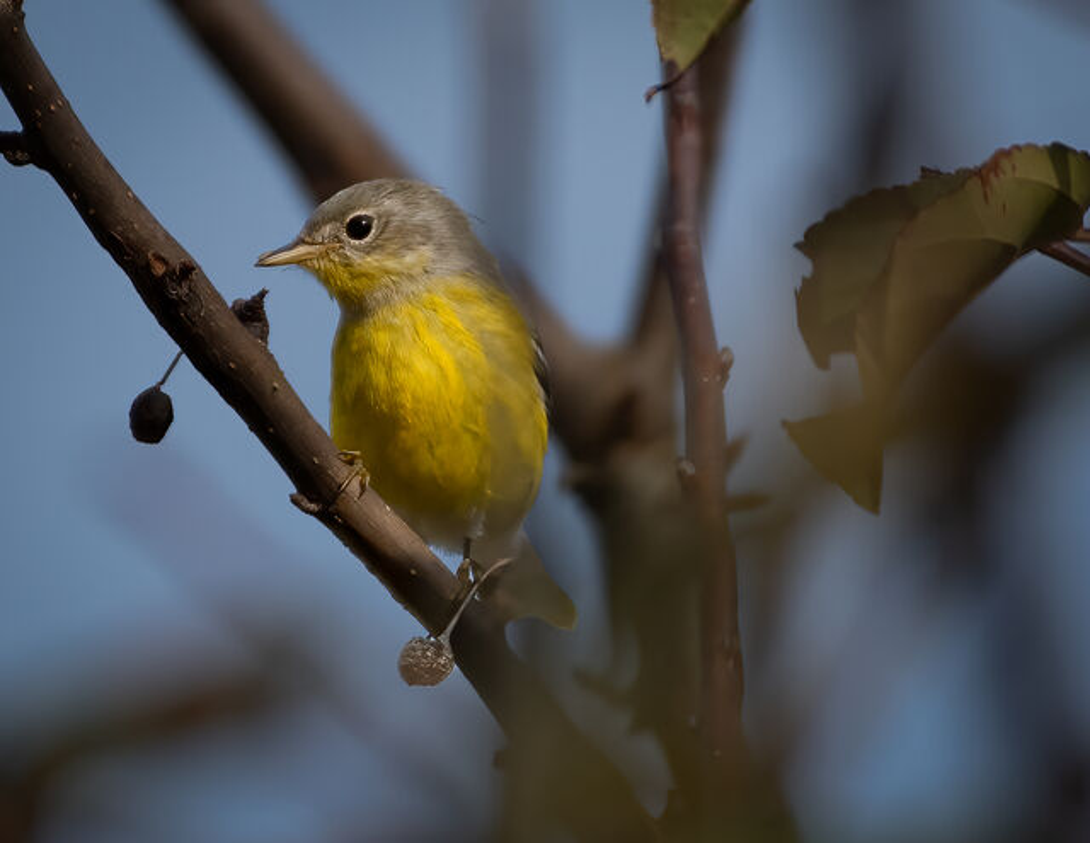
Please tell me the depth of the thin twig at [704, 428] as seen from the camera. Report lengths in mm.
Roughly 362 millimeters
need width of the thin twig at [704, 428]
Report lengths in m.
Roughly 0.007 meters
